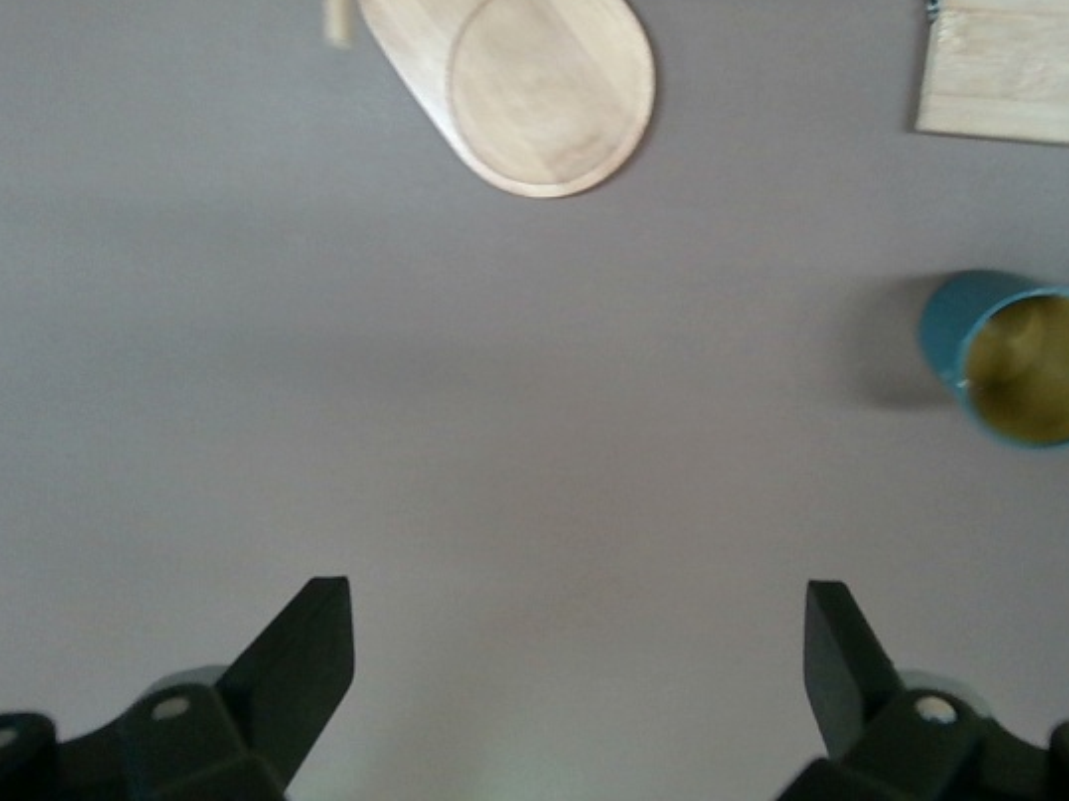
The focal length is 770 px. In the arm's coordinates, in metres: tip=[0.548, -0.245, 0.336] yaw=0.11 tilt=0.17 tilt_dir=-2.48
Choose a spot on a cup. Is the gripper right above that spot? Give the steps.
Cup: pixel (1030, 364)
Where the gripper would land: (685, 336)
Gap right in the picture ≈ 0.209 m
Gap up in the picture ≈ -0.014 m
Picture right, in the arm's axes = (cos(yaw), sin(yaw)) = (cos(0.11), sin(0.11)) = (0.994, 0.110)
Picture up, in the arm's axes = (-sin(yaw), cos(yaw)) = (-0.110, 0.994)
Move = gap right * picture right + gap up * picture up = 0.209 * (0.994, 0.110) + (-0.014) * (-0.110, 0.994) = (0.209, 0.009) m
New position = tip + move = (0.548, -0.245) + (0.209, 0.009) = (0.757, -0.236) m
Length of the move = sqrt(0.209^2 + 0.009^2) = 0.209 m
Lined up (within 0.02 m)? 0.209 >= 0.02, so no
